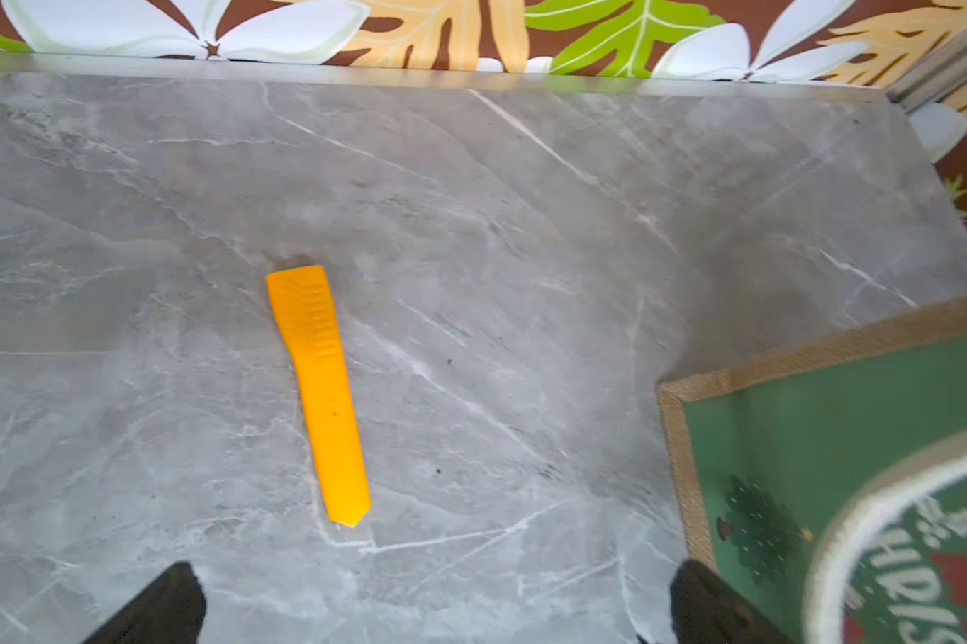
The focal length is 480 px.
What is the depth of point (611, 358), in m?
0.329
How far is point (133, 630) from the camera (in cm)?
7.5
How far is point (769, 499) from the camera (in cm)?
26.7
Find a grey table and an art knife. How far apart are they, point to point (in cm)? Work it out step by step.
Grey table: at (13, 285), depth ≈ 25.8 cm
Art knife: at (321, 395), depth ≈ 26.3 cm
Offset in the image plane ≈ 17.6 cm
Depth offset = 26.3 − 25.8 = 0.5 cm
Straight-line distance = √(offset in the image plane² + depth offset²) = √(17.6² + 0.5²) = 17.6 cm
